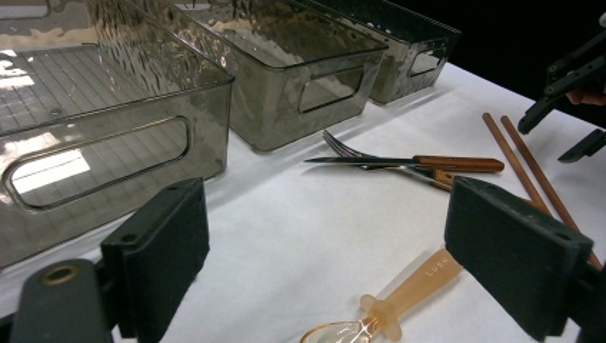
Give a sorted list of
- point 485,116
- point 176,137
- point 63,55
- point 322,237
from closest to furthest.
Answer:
point 176,137 < point 322,237 < point 63,55 < point 485,116

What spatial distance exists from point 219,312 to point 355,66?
8.73 inches

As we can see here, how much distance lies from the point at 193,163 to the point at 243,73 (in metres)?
0.077

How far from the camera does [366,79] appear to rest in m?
0.301

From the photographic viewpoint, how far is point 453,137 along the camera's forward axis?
34.8 cm

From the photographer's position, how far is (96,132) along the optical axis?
14.3 centimetres

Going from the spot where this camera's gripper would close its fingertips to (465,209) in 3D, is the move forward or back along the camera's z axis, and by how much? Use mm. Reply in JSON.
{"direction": "back", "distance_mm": 25}

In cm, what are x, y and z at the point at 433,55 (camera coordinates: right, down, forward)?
(16.6, -14.6, 38.6)

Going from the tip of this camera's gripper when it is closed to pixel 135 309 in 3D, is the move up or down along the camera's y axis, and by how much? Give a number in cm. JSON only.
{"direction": "down", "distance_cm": 2.1}

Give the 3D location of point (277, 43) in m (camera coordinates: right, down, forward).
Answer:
(-0.031, -0.172, 0.415)

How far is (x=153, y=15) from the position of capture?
0.297m

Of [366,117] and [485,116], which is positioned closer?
[366,117]

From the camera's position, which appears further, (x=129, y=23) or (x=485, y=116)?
(x=485, y=116)

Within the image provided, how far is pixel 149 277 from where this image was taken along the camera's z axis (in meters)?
0.061

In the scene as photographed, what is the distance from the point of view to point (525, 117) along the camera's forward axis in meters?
0.326

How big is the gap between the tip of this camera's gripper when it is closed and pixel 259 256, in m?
0.094

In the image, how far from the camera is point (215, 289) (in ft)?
0.544

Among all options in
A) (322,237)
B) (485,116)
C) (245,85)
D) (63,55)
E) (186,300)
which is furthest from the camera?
(485,116)

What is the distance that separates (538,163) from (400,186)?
0.634ft

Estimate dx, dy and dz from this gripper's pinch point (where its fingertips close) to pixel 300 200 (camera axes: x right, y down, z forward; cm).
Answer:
(-1.1, 1.5, 11.5)

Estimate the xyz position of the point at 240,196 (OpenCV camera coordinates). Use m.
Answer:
(-0.043, 0.018, 0.220)

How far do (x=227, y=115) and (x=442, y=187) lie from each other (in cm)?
19.2

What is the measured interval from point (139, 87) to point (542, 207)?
39.1 cm

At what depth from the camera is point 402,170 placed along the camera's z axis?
0.920 feet

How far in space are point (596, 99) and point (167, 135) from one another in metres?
0.406

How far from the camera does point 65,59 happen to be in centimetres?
31.2
